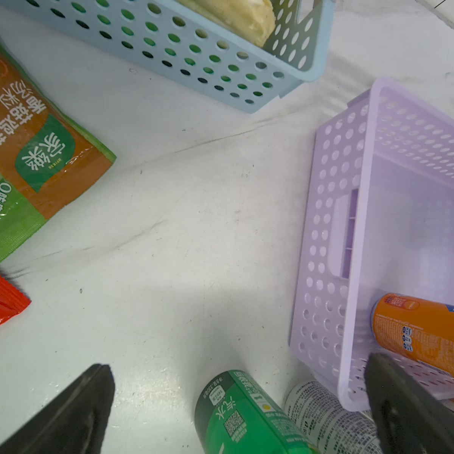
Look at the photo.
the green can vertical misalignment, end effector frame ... 109 millimetres down
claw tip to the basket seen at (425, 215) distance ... 392 millimetres
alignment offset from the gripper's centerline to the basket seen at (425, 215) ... 282 millimetres right, 59 millimetres down
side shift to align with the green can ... 11 millimetres right
